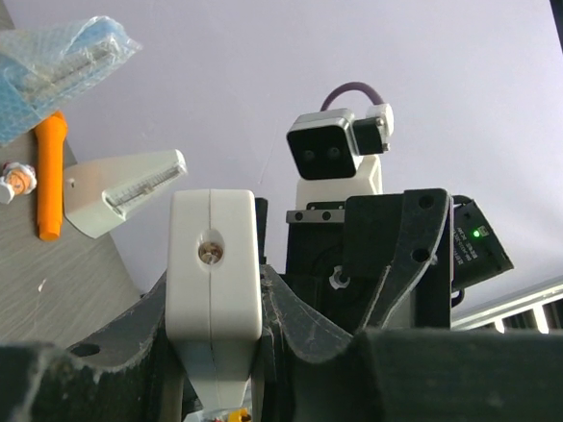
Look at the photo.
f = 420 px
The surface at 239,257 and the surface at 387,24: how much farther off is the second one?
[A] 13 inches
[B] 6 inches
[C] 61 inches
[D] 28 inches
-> D
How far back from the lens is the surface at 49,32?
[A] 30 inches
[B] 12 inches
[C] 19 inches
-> C
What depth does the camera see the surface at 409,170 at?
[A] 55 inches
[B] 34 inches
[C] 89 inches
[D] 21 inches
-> B
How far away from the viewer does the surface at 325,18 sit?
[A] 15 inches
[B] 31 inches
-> B
